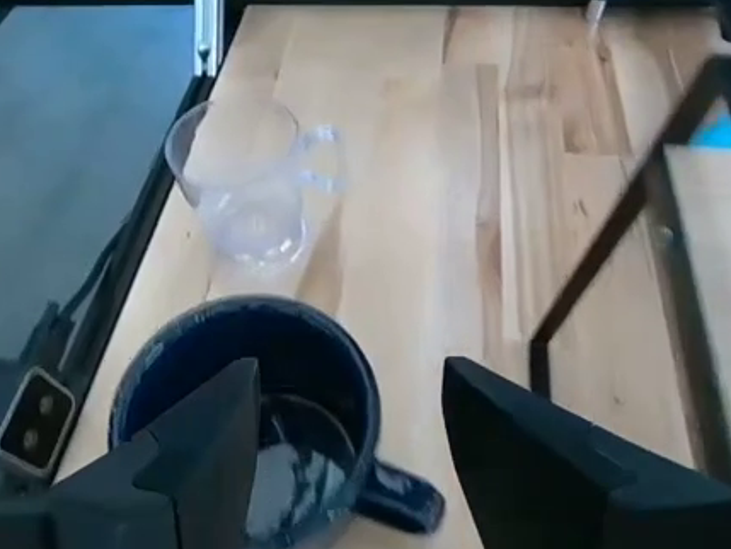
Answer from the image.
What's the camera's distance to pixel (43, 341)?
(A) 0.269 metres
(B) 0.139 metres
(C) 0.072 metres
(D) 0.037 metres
(A) 0.269 metres
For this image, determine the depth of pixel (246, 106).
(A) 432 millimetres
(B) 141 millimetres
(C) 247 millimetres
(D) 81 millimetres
(A) 432 millimetres
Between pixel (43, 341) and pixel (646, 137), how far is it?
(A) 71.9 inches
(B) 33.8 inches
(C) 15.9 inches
(C) 15.9 inches
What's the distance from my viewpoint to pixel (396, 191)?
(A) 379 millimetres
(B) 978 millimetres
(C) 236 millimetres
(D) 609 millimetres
(A) 379 millimetres
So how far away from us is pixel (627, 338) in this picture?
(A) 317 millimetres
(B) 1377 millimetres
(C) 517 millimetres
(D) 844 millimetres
(A) 317 millimetres
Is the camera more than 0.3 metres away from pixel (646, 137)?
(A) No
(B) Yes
(B) Yes
